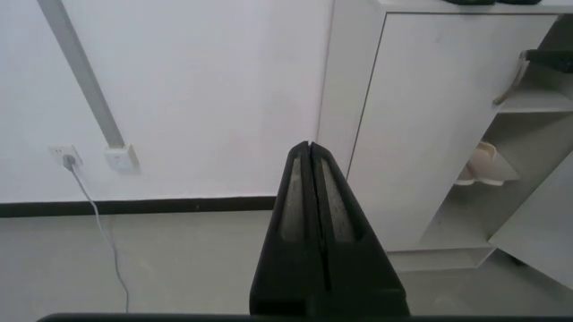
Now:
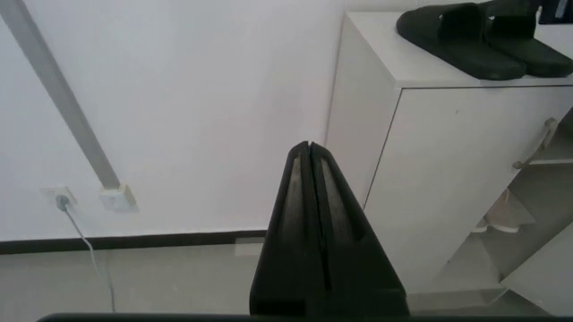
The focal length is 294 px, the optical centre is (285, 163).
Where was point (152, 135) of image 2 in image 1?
[157, 92]
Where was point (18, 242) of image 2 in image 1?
[25, 205]
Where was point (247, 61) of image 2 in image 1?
[248, 16]
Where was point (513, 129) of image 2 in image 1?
[490, 61]
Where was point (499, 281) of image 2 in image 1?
[486, 239]
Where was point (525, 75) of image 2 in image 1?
[497, 2]
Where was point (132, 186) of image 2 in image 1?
[136, 146]
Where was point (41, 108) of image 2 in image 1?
[52, 62]
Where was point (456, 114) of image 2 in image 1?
[437, 41]
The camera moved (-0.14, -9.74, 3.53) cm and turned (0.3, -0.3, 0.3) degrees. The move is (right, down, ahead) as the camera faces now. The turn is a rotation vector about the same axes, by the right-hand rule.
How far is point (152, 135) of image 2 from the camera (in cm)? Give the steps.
Match in image 1: (157, 92)
Lens distortion: small
With the camera's turn undone = (157, 92) rotated by (-0.3, 0.3, -0.3) degrees = (159, 94)
Disparity in y = 94 - 135 = -41 px
Pixels from centre = 94 - 163 = -69 px
Depth = (focal length * move down - pixels from centre * move ahead) / disparity = (294 * (-9.74) - (-69) * 3.53) / (-41) = (-2863.56 - (-243.57)) / (-41) = -2619.99 / (-41) = 63.9 cm
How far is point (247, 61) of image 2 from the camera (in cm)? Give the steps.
Match in image 1: (248, 16)
Lens distortion: small
With the camera's turn undone = (248, 16) rotated by (-0.3, 0.3, -0.3) degrees = (249, 18)
Disparity in y = 18 - 61 = -43 px
Pixels from centre = 18 - 163 = -145 px
Depth = (focal length * move down - pixels from centre * move ahead) / disparity = (294 * (-9.74) - (-145) * 3.53) / (-43) = (-2863.56 - (-511.85)) / (-43) = -2351.71 / (-43) = 54.7 cm
